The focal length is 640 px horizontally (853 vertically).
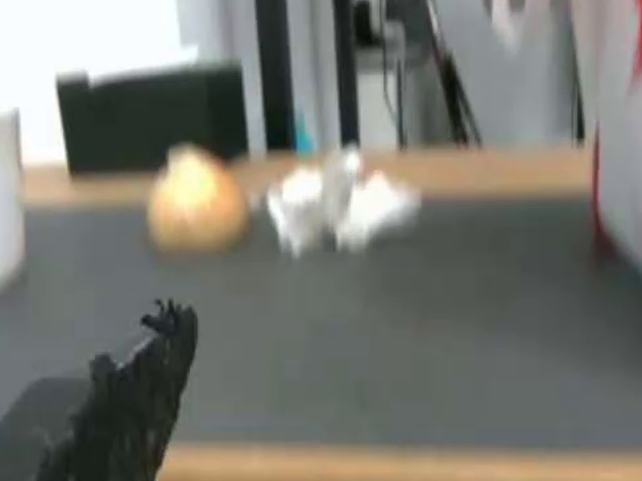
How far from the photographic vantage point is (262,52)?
109.5 centimetres

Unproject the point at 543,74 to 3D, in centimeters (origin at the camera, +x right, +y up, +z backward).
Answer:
(100.4, 56.4, -284.3)

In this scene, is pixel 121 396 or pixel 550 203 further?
pixel 550 203

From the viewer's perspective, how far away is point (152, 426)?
0.11m

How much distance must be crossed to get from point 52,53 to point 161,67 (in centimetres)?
27.9

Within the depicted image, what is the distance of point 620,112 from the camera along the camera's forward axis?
327 millimetres

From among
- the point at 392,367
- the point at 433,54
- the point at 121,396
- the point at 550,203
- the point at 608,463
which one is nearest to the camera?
the point at 121,396

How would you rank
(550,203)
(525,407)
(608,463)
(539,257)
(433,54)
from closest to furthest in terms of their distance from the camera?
(608,463), (525,407), (539,257), (550,203), (433,54)

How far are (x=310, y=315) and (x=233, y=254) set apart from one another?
5.56 inches

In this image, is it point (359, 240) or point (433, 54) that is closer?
point (359, 240)

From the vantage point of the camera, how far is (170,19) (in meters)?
1.00

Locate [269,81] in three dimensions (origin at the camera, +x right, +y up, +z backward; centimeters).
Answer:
(-8.0, 19.5, -110.3)

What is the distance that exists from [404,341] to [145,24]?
2.551 feet

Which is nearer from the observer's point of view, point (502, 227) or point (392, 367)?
point (392, 367)

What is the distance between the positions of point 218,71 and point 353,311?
554mm

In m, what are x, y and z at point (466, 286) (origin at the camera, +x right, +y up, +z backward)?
(0.093, -0.022, -0.401)

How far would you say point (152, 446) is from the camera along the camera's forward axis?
0.370ft

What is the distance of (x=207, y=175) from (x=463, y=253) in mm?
209

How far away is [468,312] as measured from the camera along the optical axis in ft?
1.20

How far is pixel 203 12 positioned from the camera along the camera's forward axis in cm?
108.6

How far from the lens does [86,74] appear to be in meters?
0.89

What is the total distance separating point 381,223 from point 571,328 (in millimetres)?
196

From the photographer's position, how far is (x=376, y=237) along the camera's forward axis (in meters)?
0.52
